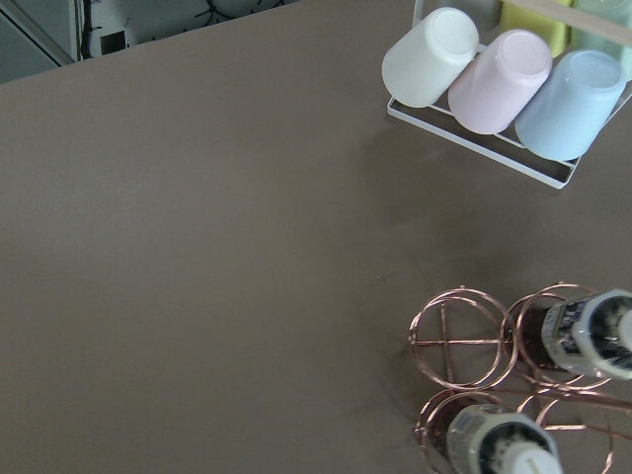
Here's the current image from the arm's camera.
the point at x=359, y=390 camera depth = 49 centimeters
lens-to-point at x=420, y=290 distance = 52 centimeters
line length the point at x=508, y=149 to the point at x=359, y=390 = 33 centimeters
